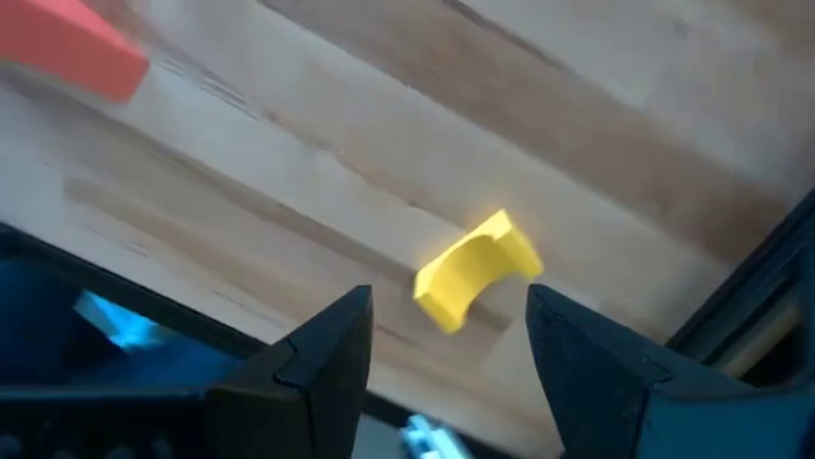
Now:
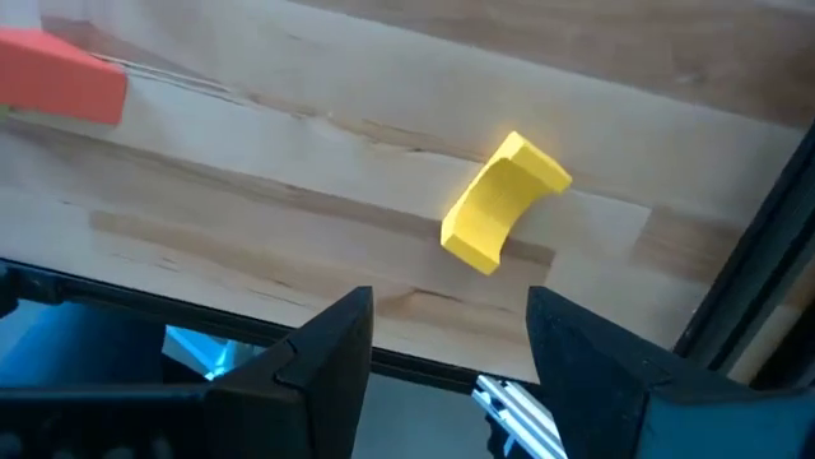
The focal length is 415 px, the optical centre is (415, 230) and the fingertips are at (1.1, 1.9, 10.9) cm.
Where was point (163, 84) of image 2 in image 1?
[186, 81]
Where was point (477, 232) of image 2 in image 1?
[449, 293]
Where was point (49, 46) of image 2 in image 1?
[74, 13]
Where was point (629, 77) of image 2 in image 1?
[607, 191]
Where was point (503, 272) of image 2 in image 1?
[462, 330]
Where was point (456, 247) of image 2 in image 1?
[427, 304]
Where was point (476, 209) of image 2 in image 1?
[452, 270]
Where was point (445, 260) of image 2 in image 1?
[412, 310]
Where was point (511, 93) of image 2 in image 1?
[505, 177]
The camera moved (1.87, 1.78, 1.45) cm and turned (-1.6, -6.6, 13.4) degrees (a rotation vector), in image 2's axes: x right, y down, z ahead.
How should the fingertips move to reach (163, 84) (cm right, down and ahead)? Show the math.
Match in image 1: (186, 81)
Lens distortion: small
With the camera's turn undone = (186, 81) rotated by (1.6, 6.6, -13.4) degrees = (215, 126)
Disparity in x = 215 - 163 = 52 px
Pixels from centre = 215 - 415 = -200 px
Depth = (focal length * move right - pixels from centre * move ahead) / disparity = (415 * 1.87 - (-200) * 1.45) / 52 = (776.05 - (-290)) / 52 = 1066.05 / 52 = 20.5 cm
Right of the camera ≈ -12.6 cm
Down from the camera ≈ -7.3 cm
Offset = (right, down, depth) - fingertips = (-12.6, -7.3, 20.5) - (1.1, 1.9, 10.9) = (-13.7, -9.2, 9.6) cm
Between the fingers? no
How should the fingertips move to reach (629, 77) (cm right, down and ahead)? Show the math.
Match in image 1: (607, 191)
Lens distortion: small
With the camera's turn undone = (607, 191) rotated by (1.6, 6.6, -13.4) degrees = (652, 124)
Disparity in y = 124 - 77 = 47 px
Pixels from centre = 124 - 230 = -106 px
Depth = (focal length * move down - pixels from centre * move ahead) / disparity = (415 * 1.78 - (-106) * 1.45) / 47 = (738.7 - (-153.7)) / 47 = 892.4 / 47 = 19.0 cm
Right of the camera = (x - centre x) * depth / focal length = (629 - 415) * 19.0 / 415 = 9.8 cm
Down from the camera = (y - centre y) * depth / focal length = (77 - 230) * 19.0 / 415 = -7.0 cm
Offset = (right, down, depth) - fingertips = (9.8, -7.0, 19.0) - (1.1, 1.9, 10.9) = (8.7, -8.9, 8.1) cm
Between the fingers? no
